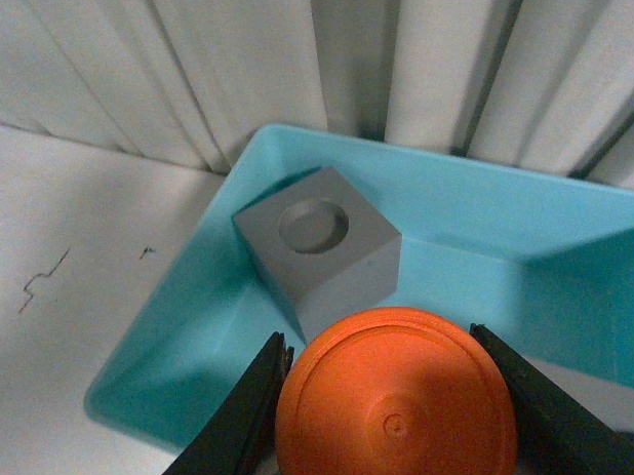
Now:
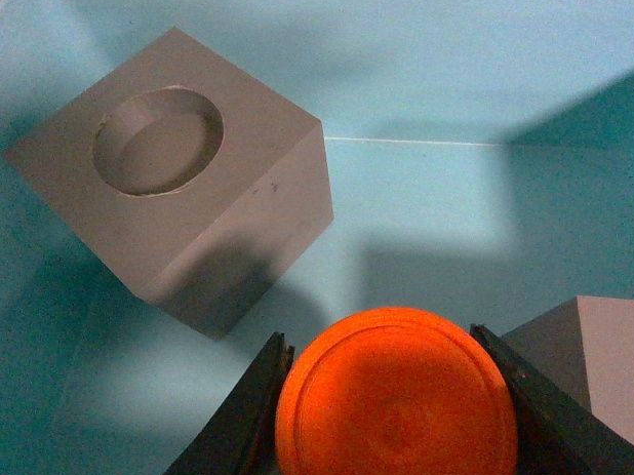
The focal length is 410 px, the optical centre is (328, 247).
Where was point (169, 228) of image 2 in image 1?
[313, 273]
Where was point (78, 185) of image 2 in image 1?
[269, 241]
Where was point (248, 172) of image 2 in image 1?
[358, 253]
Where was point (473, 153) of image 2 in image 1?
[498, 266]
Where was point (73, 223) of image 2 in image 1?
[265, 260]
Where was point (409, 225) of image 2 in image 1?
[446, 304]
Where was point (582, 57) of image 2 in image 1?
[570, 223]
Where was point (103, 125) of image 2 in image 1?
[286, 211]
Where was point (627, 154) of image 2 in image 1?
[610, 288]
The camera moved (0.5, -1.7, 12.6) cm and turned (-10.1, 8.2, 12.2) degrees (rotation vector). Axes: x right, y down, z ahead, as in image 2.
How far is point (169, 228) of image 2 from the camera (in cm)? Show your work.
Match in image 1: (313, 273)
Lens distortion: small
With the camera's turn undone = (313, 273) rotated by (10.1, -8.2, -12.2) degrees = (252, 210)
Disparity in x = 252 − 169 = 83 px
Pixels from centre = 252 − 328 = -76 px
Depth = (focal length × move right − pixels from centre × move ahead) / disparity = (410 × 0.5 − (-76) × 12.6) / 83 = (205 − (-957.6)) / 83 = 1162.6 / 83 = 14.0 cm
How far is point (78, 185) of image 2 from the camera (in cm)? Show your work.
Match in image 1: (269, 241)
Lens distortion: small
With the camera's turn undone = (269, 241) rotated by (10.1, -8.2, -12.2) degrees = (198, 187)
Disparity in x = 198 − 78 = 120 px
Pixels from centre = 198 − 328 = -130 px
Depth = (focal length × move right − pixels from centre × move ahead) / disparity = (410 × 0.5 − (-130) × 12.6) / 120 = (205 − (-1638)) / 120 = 1843 / 120 = 15.4 cm
